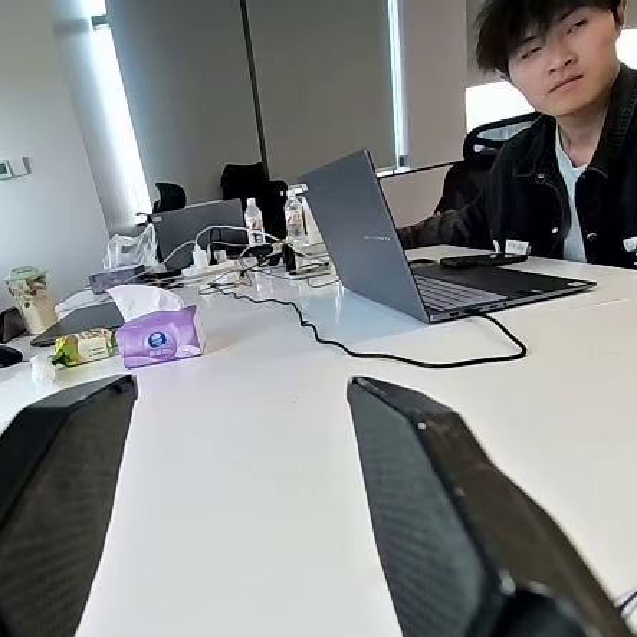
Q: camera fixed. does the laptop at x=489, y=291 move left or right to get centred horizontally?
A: left
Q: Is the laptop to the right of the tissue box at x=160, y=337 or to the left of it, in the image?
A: right
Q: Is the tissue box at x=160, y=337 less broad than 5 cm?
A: no
